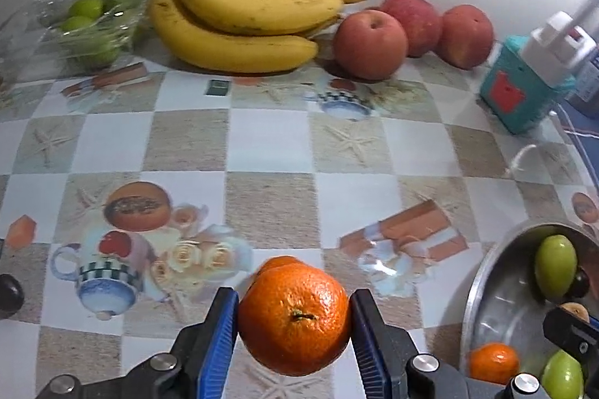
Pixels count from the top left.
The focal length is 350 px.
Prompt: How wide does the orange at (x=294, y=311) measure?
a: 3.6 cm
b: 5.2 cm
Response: a: 3.6 cm

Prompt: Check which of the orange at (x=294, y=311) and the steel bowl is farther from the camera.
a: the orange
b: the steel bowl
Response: b: the steel bowl

